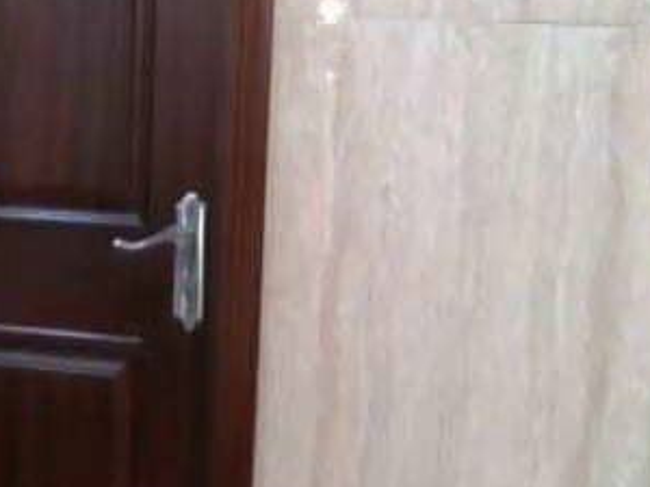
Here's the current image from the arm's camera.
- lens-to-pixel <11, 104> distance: 103cm
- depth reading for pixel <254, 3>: 91cm
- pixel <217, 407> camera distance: 91cm
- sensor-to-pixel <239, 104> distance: 91cm
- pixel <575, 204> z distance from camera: 93cm
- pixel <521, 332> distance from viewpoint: 93cm
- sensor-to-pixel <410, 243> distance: 93cm
